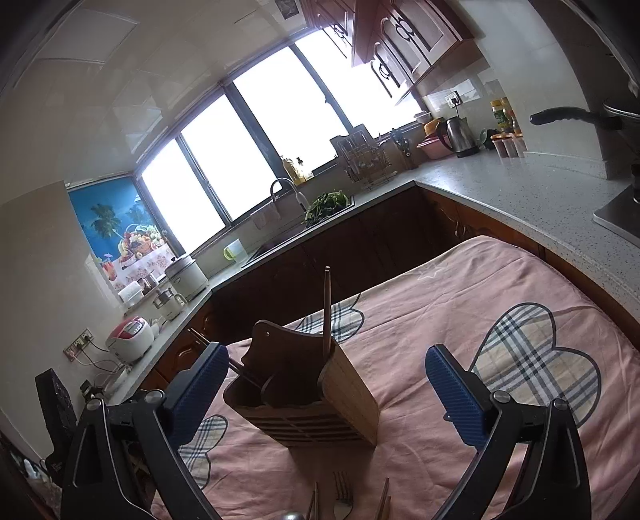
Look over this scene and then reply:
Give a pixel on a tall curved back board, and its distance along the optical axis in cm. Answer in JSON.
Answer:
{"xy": [293, 345], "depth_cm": 26.4}

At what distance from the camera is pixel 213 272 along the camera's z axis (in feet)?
6.994

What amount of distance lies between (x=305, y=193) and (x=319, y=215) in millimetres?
364

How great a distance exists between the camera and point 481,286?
1.203 ft

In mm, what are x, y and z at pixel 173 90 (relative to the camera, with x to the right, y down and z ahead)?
(-1165, -1411, 1214)

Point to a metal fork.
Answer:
[343, 496]

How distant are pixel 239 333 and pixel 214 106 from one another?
1964 mm

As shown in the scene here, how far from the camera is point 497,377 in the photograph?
22.4 cm

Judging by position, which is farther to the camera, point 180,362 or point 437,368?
point 180,362

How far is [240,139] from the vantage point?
180.8cm

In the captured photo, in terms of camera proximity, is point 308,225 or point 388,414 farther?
point 308,225

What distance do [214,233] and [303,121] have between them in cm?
130.8

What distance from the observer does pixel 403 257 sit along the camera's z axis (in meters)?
1.333

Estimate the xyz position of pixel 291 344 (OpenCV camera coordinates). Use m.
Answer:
(-0.038, 0.077, 0.265)

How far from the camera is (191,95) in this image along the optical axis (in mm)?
1462

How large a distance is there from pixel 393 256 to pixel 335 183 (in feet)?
2.366

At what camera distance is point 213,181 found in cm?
198.3

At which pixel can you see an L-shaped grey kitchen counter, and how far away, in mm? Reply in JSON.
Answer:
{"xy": [520, 180], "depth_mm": 490}

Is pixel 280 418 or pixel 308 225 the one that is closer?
pixel 280 418

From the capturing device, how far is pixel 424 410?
25.4cm
